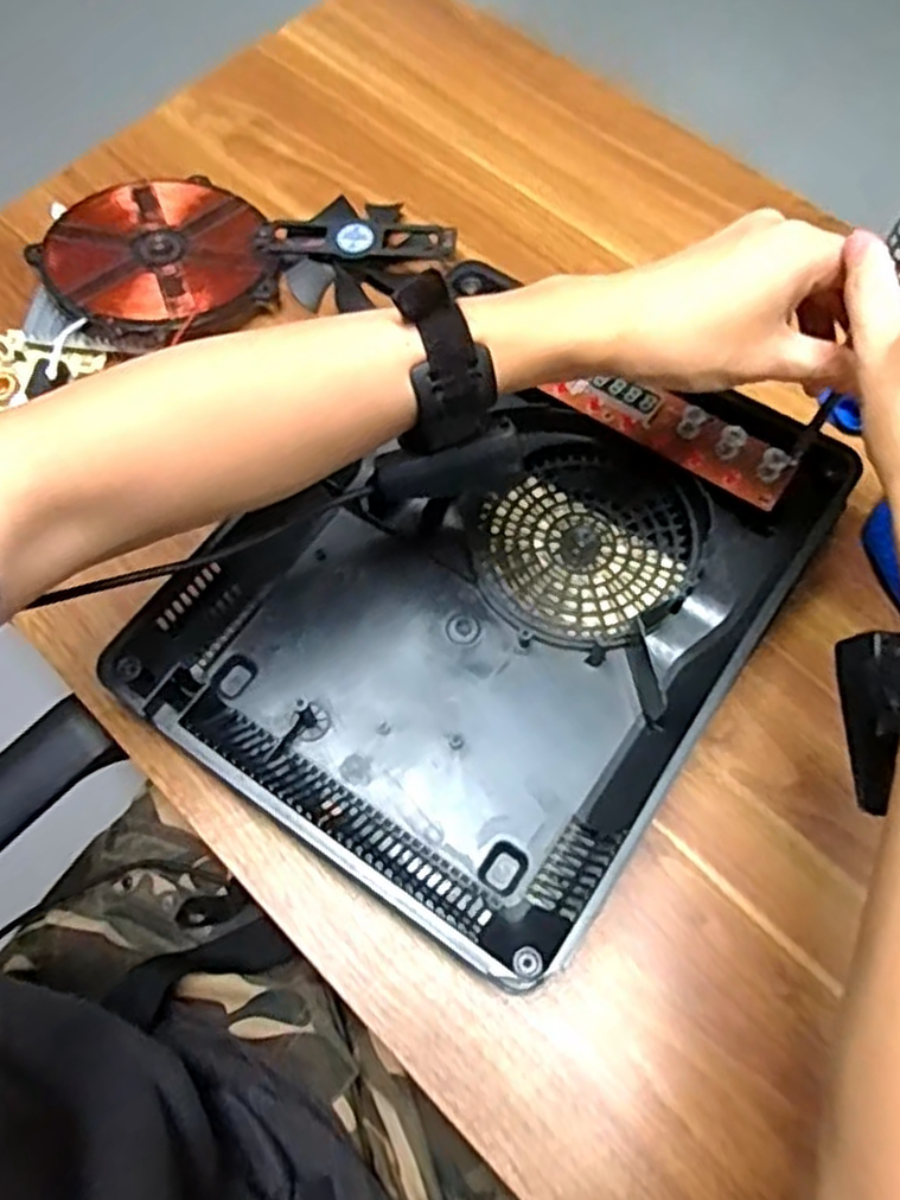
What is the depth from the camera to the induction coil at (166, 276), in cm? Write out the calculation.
Edges: (27, 263), (278, 263)
Actual span across the view ~ 17.6 cm
Span in the image = 278 - 27 = 251 px
Focal length ~ 890 px
Distance = focal length * actual span / span in the image = 890 * 17.6 / 251 = 62.4 cm
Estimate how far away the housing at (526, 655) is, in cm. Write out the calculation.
Edges: (841, 440), (482, 976)
Actual span across the view ~ 35.6 cm
Span in the image = sqrt((841 - 482)**2 + (976 - 440)**2) = 645 px
Distance = focal length * actual span / span in the image = 890 * 35.6 / 645 = 49.1 cm
